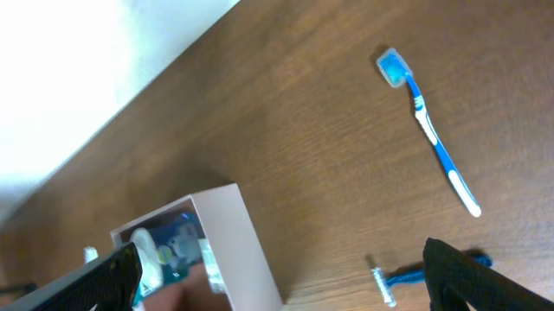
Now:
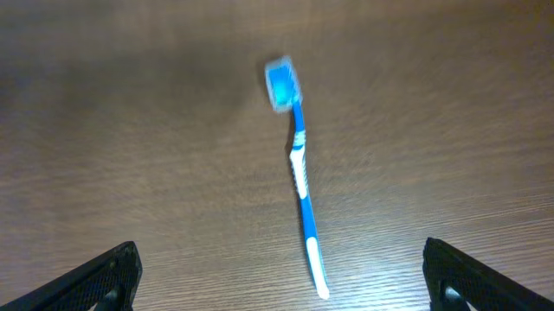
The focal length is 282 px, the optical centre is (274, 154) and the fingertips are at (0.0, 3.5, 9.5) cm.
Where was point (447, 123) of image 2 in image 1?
out of view
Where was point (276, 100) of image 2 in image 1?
[392, 80]
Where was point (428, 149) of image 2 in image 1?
out of view
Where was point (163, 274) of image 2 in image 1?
[350, 219]
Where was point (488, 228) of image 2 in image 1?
out of view
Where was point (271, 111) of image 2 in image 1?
[391, 89]
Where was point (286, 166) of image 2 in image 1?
[415, 124]
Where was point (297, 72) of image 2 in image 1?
[402, 53]
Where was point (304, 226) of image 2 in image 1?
[443, 165]
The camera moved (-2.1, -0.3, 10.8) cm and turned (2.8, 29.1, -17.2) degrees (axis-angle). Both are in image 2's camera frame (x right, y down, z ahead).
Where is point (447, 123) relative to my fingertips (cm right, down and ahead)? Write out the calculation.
Same point in image 1: out of view, so can't triangulate
Estimated depth ≈ 23.3 cm
Right of the camera = (x - centre x) × depth / focal length = (447 - 274) × 23.3 / 282 = 14.3 cm
Down from the camera = (y - centre y) × depth / focal length = (123 - 154) × 23.3 / 282 = -2.6 cm
From the fingertips = (right, down, depth) - fingertips = (14.3, -2.6, 23.3) - (0.0, 3.5, 9.5) = (14.3, -6.1, 13.8) cm
Between the fingers? no
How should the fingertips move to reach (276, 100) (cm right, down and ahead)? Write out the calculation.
Same point in image 1: (392, 80)
Lens distortion: small
Corrected for the turn = (392, 80) rotated by (-2.8, -29.1, 17.2) degrees = (257, 114)
Disparity in x = 257 - 276 = -19 px
Pixels from centre = 257 - 274 = -17 px
Depth = (focal length × move right - pixels from centre × move ahead) / disparity = (282 × (-2.1) - (-17) × 10.8) / (-19) = (-592.2 - (-183.6)) / (-19) = -408.6 / (-19) = 21.5 cm
Right of the camera = (x - centre x) × depth / focal length = (276 - 274) × 21.5 / 282 = 0.2 cm
Down from the camera = (y - centre y) × depth / focal length = (100 - 154) × 21.5 / 282 = -4.1 cm
From the fingertips = (right, down, depth) - fingertips = (0.2, -4.1, 21.5) - (0.0, 3.5, 9.5) = (0.2, -7.6, 12.0) cm
Between the fingers? no
